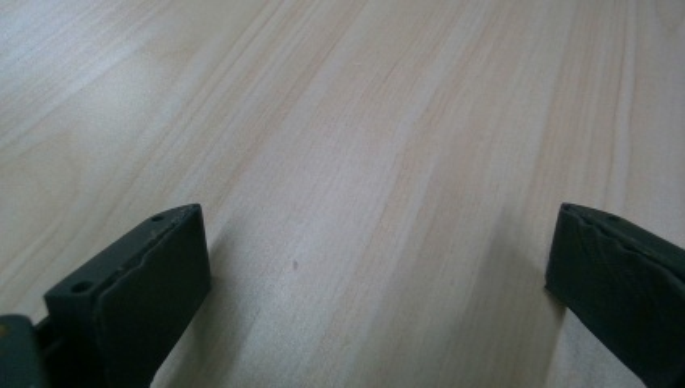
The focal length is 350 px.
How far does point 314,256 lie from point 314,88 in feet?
0.208

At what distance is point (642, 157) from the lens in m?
0.117

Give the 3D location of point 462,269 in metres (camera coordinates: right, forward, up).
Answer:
(0.034, 0.101, -0.021)

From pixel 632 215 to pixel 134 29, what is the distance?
0.634ft

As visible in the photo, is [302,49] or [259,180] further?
[302,49]

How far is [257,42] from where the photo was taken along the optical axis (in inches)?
5.49

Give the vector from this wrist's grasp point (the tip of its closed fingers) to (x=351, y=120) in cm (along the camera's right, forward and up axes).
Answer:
(-0.7, 1.0, 3.3)

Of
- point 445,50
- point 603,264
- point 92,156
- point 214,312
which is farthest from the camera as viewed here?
point 445,50

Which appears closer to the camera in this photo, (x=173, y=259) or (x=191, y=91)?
(x=173, y=259)

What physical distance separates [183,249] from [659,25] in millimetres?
197

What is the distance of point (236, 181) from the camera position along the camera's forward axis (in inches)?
4.43

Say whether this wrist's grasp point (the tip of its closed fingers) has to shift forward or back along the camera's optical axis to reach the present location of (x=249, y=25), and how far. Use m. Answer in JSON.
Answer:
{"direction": "forward", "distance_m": 0.030}

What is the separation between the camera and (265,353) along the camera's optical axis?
9.1 centimetres

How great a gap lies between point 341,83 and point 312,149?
3.1 cm

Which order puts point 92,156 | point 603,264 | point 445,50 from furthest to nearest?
point 445,50
point 92,156
point 603,264

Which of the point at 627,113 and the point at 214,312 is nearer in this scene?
the point at 214,312

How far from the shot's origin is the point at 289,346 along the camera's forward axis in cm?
9.1

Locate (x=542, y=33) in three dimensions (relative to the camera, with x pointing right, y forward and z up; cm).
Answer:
(8.1, 14.2, 6.6)

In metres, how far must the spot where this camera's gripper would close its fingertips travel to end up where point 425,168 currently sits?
0.024

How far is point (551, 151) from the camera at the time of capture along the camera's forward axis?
0.387 ft

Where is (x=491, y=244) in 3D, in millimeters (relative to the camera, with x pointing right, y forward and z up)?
(44, 104, -15)

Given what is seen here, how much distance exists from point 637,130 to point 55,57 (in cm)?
21.8

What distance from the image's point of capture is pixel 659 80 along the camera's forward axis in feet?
0.433

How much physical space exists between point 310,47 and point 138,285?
10.9 centimetres

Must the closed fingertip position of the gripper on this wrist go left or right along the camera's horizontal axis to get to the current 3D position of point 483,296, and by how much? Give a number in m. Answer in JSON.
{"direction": "right", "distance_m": 0.030}

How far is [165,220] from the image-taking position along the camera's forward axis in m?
0.077

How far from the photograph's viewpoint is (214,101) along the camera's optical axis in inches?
4.99
